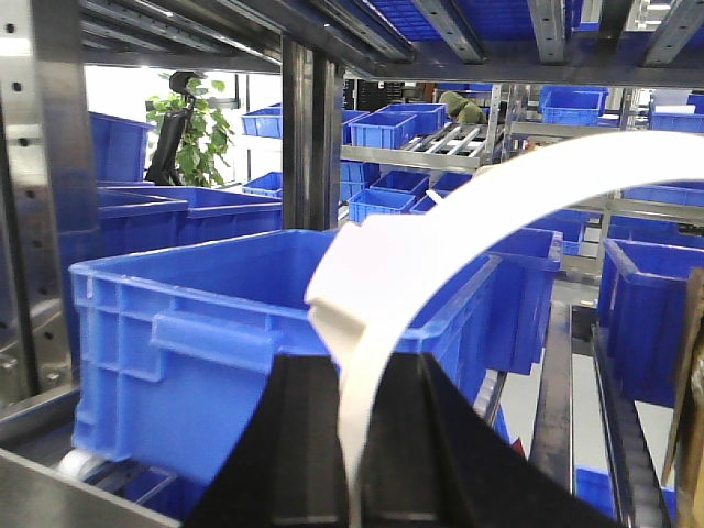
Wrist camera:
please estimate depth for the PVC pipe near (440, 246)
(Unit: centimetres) 9.8 centimetres, roughly.
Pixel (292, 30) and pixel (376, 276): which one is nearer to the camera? Pixel (376, 276) is closer.
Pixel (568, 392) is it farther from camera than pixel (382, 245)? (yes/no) Yes.
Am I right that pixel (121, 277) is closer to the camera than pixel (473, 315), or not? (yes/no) Yes.
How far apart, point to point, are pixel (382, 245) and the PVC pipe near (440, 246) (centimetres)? Just about 1.1 centimetres.
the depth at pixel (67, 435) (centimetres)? Maybe 50.8 centimetres.
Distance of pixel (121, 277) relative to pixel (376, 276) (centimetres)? It comes to 37.3 centimetres.
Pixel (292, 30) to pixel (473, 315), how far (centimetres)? Roughly 52.9 centimetres.
